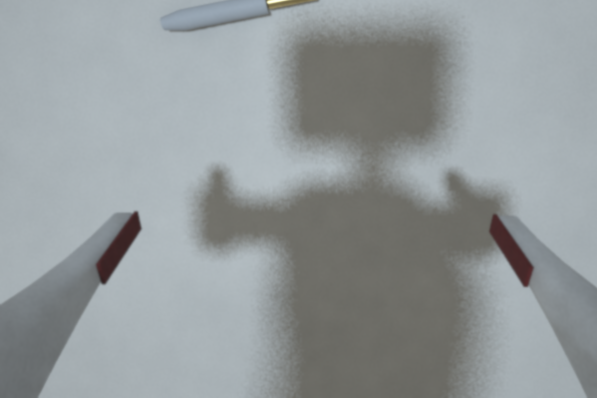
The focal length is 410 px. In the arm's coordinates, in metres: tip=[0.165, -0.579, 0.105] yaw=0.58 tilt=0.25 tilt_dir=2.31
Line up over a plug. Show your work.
Plug: pixel (232, 9)
Where the gripper would land: (322, 163)
Error right in the image: about -0.031 m
Error up in the image: about 0.055 m
Image right, in the arm's axes = (cos(yaw), sin(yaw)) = (cos(0.58), sin(0.58)) = (0.836, 0.548)
Image up, in the arm's axes = (-sin(yaw), cos(yaw)) = (-0.548, 0.836)
Move = error right * image right + error up * image up = -0.031 * (0.836, 0.548) + 0.055 * (-0.548, 0.836) = (-0.056, 0.029) m
Goal = tip + move = (0.165, -0.579) + (-0.056, 0.029) = (0.109, -0.550) m
Length of the move = sqrt((-0.056)^2 + 0.029^2) = 0.063 m
Lined up before moving (within 0.02 m)? 0.063 >= 0.02, so no
